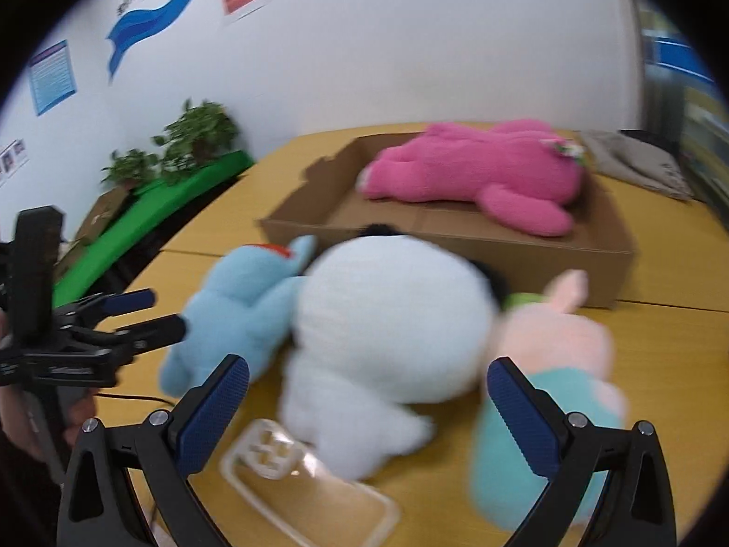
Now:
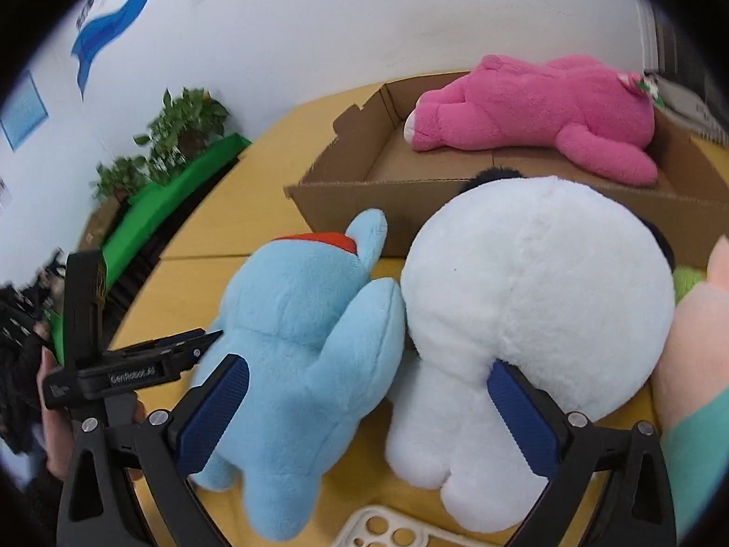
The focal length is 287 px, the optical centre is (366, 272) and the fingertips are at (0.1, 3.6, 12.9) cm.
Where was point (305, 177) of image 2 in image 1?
[272, 213]
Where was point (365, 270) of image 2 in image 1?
[291, 275]
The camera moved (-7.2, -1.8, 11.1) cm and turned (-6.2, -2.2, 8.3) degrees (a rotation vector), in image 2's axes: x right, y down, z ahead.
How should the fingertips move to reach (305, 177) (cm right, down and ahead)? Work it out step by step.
Match in image 1: (272, 213)
Lens distortion: too large to triangulate
Depth ~ 26.6 cm
Right of the camera ~ -6.0 cm
Down from the camera ~ -9.4 cm
From the fingertips = (right, down, depth) - fingertips = (-6.0, -9.4, 26.6) - (0.1, 3.6, 12.9) = (-6.1, -13.0, 13.7) cm
Between the fingers? no
